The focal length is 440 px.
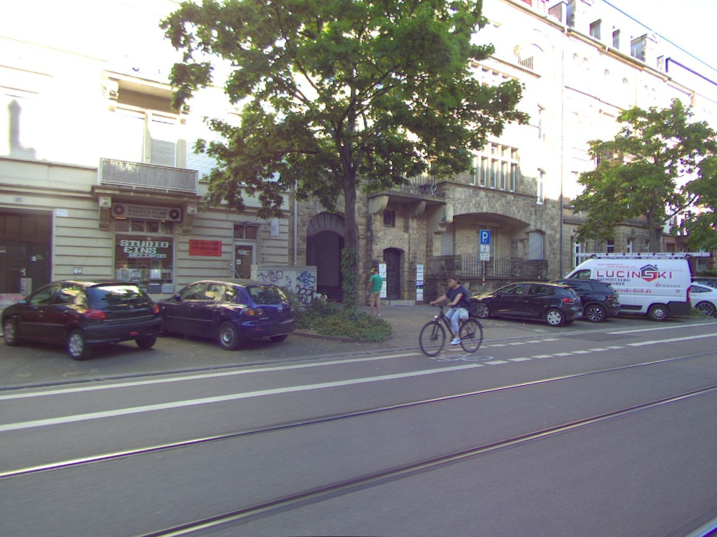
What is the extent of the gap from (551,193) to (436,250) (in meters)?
11.0

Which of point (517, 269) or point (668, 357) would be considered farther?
point (517, 269)

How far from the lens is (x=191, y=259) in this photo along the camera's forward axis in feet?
53.1

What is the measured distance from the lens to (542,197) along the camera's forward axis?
2808 centimetres

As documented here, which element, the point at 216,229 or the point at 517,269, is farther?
the point at 517,269

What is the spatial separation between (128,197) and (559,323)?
15193 mm

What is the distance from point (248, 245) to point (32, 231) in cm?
886

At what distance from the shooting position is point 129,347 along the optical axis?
8.65 metres

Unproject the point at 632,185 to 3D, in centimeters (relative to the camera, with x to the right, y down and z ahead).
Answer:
(1303, -382, 2171)

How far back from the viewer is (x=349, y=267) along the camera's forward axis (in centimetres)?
1189

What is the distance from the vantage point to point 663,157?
1951cm

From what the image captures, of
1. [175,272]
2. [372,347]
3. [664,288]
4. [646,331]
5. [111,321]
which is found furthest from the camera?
[664,288]

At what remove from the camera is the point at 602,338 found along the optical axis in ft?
37.8

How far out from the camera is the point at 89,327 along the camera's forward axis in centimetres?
780

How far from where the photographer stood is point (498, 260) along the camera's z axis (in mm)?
25686

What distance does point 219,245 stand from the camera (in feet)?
54.9

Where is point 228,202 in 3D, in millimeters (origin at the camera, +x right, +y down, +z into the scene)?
(-4454, -2163, 14876)

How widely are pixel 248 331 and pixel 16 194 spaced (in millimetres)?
9881

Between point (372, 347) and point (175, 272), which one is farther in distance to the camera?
point (175, 272)

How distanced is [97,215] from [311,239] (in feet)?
40.3

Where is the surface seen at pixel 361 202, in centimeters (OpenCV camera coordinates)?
(14, -291, 2037)

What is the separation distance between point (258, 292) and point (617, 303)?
1585 centimetres

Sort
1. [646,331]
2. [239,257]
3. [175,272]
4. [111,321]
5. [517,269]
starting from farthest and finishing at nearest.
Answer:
[517,269], [239,257], [175,272], [646,331], [111,321]
